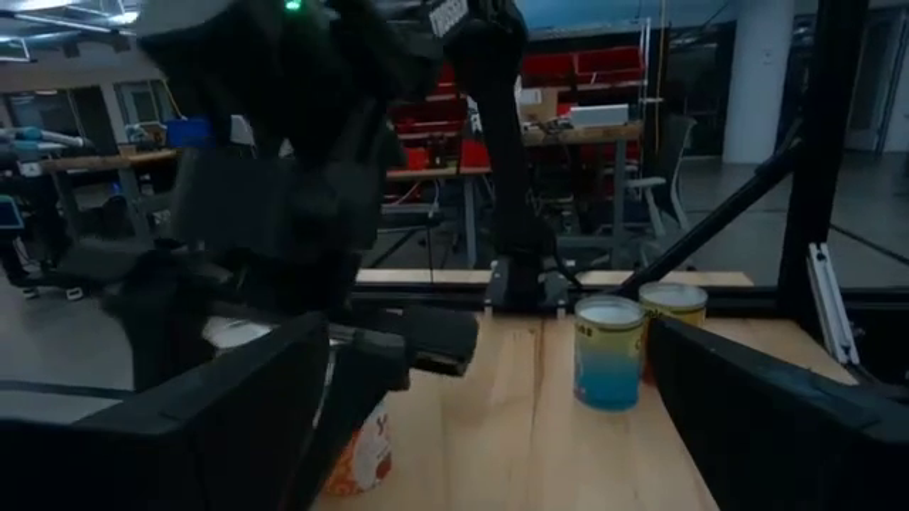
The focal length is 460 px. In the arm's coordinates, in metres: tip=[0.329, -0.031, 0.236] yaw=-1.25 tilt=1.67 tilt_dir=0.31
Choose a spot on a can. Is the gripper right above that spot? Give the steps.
Can: at (607, 314)
Where the gripper would land: below the image
Error right in the image ≈ 0.133 m
Error up in the image ≈ 0.321 m
Image right, in the arm's axes = (cos(yaw), sin(yaw)) = (cos(-1.25), sin(-1.25)) = (0.315, -0.949)
Image up, in the arm's axes = (-sin(yaw), cos(yaw)) = (0.949, 0.315)
Move = error right · image right + error up · image up = 0.133 · (0.315, -0.949) + 0.321 · (0.949, 0.315) = (0.347, -0.025) m
Goal = tip + move = (0.329, -0.031) + (0.347, -0.025) = (0.676, -0.056) m
Distance to move = √(0.347² + (-0.025)²) = 0.348 m
Lined up (within 0.02 m)? 0.348 ≥ 0.02, so no
